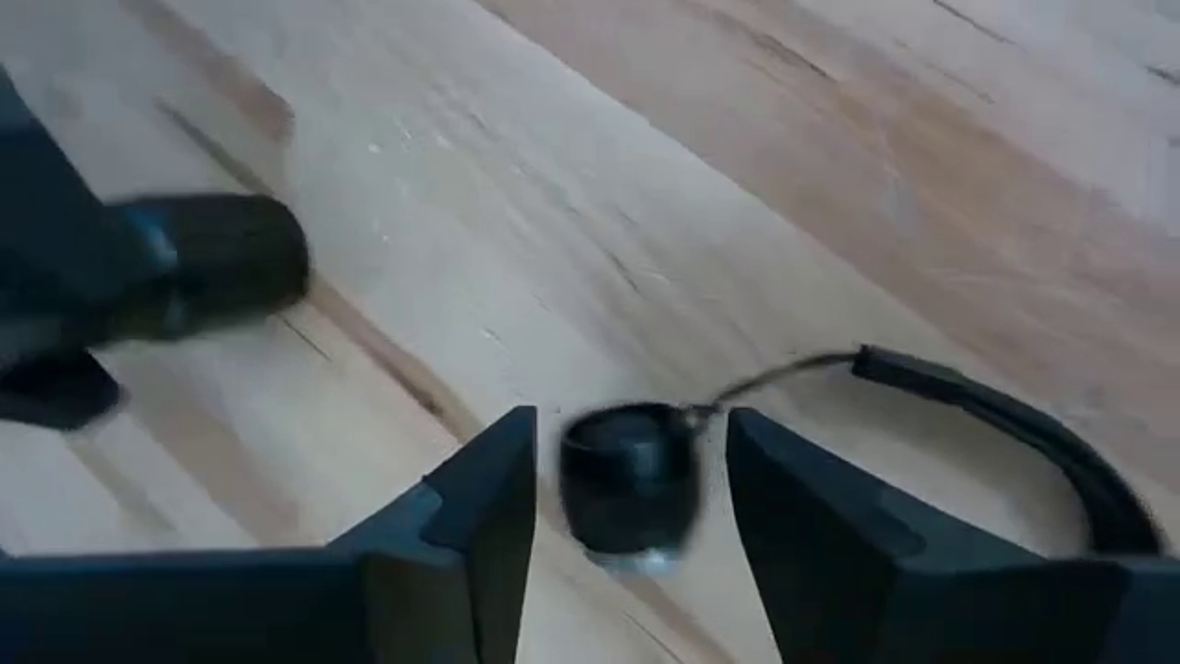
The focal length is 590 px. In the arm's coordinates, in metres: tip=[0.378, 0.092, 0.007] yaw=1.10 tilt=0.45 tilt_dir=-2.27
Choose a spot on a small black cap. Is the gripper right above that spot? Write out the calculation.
Small black cap: at (625, 484)
Going straight down, the gripper lands at: (679, 395)
Offset right in the image ≈ -0.005 m
Offset up in the image ≈ -0.014 m
Image right, in the arm's axes = (cos(yaw), sin(yaw)) = (cos(1.10), sin(1.10)) = (0.454, 0.891)
Image up, in the arm's axes = (-sin(yaw), cos(yaw)) = (-0.891, 0.454)
Move = offset right × image right + offset up × image up = -0.005 × (0.454, 0.891) + (-0.014) × (-0.891, 0.454) = (0.010, -0.011) m
Goal = tip + move = (0.378, 0.092) + (0.010, -0.011) = (0.388, 0.081) m
Length of the move = √(0.010² + (-0.011)²) = 0.015 m
Lined up (within 0.02 m)? 0.015 < 0.02, so yes
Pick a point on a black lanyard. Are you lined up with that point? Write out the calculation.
Black lanyard: at (1018, 421)
Going straight down, the gripper lands at: (679, 395)
Offset right in the image ≈ 0.062 m
Offset up in the image ≈ 0.004 m
Image right, in the arm's axes = (cos(yaw), sin(yaw)) = (cos(1.10), sin(1.10)) = (0.454, 0.891)
Image up, in the arm's axes = (-sin(yaw), cos(yaw)) = (-0.891, 0.454)
Move = offset right × image right + offset up × image up = 0.062 × (0.454, 0.891) + 0.004 × (-0.891, 0.454) = (0.025, 0.057) m
Goal = tip + move = (0.378, 0.092) + (0.025, 0.057) = (0.403, 0.149) m
Length of the move = √(0.025² + 0.057²) = 0.062 m
Lined up (within 0.02 m)? 0.062 ≥ 0.02, so no
